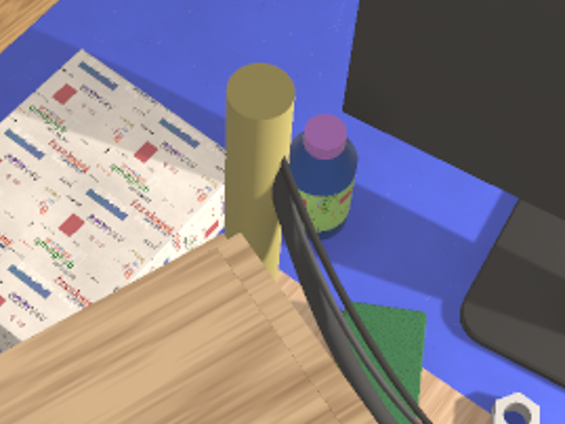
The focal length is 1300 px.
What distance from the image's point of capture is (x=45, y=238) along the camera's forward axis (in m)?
0.92

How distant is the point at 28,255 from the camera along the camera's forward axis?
912 mm

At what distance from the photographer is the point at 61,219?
0.93 metres

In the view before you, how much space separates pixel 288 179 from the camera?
1.861ft

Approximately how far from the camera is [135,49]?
1081 mm

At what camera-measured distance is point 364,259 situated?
3.261 ft

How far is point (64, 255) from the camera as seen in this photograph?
2.996 feet

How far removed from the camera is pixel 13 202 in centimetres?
93.2

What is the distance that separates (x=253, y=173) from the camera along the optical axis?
0.56m

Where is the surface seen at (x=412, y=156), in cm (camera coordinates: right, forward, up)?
(10.5, 104.2, 4.5)

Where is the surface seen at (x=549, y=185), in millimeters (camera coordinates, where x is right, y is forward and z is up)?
(186, 903, 18)
